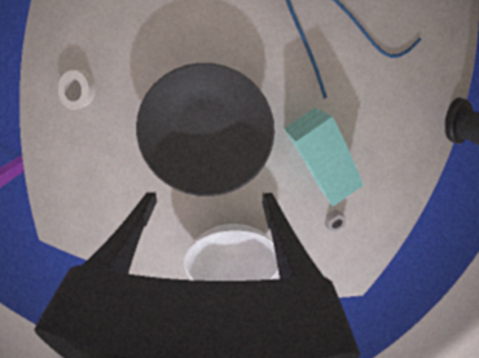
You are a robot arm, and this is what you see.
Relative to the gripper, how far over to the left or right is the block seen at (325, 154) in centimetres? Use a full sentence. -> Seen from the wrist camera, the block seen at (325, 154) is offset from the fingertips by 13.1 centimetres to the right.
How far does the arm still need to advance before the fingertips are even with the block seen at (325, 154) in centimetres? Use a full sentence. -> For the fingertips to be even with the block seen at (325, 154), the arm must advance 7.9 centimetres.
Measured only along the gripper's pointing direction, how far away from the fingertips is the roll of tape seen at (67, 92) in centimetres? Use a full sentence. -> Ignoring sideways offset, the roll of tape is ahead of the fingertips along the approach axis by 12.3 centimetres.
